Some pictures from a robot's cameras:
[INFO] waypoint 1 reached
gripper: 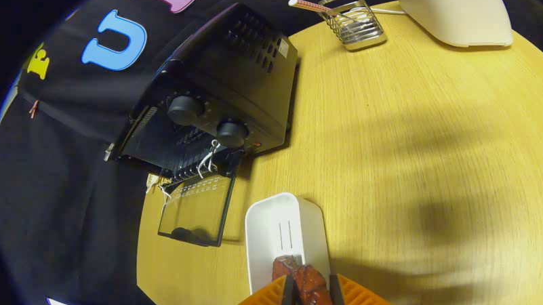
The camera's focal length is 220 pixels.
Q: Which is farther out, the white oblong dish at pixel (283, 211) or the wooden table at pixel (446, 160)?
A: white oblong dish
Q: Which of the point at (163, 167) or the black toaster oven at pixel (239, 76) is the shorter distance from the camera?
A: black toaster oven at pixel (239, 76)
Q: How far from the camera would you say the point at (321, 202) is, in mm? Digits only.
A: 226
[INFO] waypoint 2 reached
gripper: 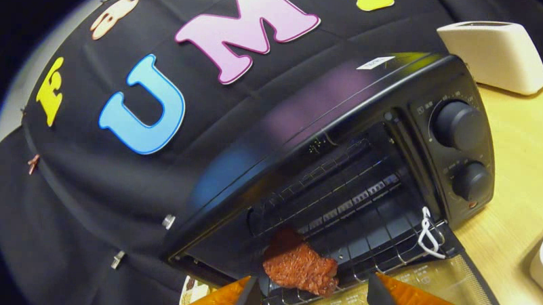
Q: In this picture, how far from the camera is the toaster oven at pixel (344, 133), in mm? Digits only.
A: 119
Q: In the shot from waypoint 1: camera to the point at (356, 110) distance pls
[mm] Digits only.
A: 250
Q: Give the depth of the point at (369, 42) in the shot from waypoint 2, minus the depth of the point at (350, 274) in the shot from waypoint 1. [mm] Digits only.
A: 378
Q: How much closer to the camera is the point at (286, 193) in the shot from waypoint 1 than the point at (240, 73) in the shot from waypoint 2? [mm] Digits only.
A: 424
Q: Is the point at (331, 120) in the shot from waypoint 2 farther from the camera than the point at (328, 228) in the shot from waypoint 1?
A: No
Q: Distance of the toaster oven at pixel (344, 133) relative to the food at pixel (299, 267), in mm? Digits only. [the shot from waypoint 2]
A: 140
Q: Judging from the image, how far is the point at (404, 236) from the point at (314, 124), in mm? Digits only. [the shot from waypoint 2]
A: 152
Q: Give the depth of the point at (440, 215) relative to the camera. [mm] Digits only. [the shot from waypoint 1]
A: 136
